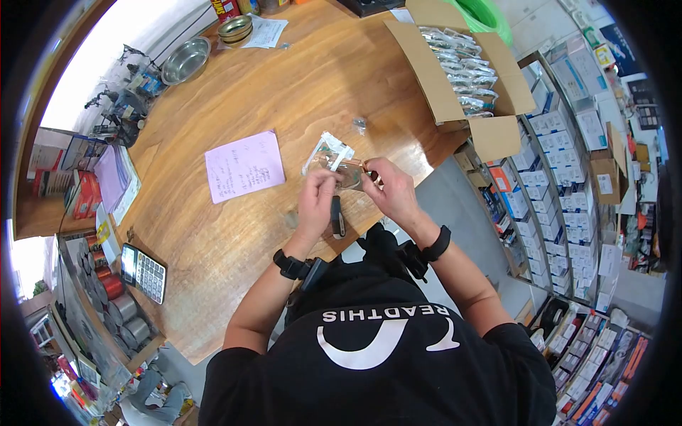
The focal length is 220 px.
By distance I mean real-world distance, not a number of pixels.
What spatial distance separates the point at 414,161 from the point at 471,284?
0.330 m

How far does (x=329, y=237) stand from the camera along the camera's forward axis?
0.493 meters

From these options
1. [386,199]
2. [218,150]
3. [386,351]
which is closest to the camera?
[386,351]

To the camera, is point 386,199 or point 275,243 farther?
point 275,243

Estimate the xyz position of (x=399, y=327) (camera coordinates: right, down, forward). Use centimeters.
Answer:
(5.9, 12.1, 20.9)

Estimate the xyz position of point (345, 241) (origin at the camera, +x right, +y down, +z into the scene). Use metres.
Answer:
(0.003, 0.060, 0.502)

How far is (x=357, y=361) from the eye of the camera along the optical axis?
179 millimetres

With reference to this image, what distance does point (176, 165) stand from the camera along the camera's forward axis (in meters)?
0.430

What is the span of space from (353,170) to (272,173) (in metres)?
0.220

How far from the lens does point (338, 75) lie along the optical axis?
481 mm

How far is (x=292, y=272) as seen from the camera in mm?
343

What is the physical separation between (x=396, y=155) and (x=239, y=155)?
37.6 cm

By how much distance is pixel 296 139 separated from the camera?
0.480 m

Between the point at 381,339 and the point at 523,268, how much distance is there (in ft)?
6.350

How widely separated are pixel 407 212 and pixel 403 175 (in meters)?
0.056

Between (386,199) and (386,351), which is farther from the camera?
(386,199)

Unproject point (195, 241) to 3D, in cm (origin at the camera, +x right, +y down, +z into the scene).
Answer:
(-37.6, 6.7, 45.8)

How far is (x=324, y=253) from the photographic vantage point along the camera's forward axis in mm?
495

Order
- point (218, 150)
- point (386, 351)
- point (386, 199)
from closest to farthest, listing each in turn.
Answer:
point (386, 351) < point (386, 199) < point (218, 150)

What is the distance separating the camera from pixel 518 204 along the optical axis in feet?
3.266

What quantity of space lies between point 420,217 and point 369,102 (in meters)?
0.332

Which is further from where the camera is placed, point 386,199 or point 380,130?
point 380,130

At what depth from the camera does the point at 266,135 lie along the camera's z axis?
0.459 m
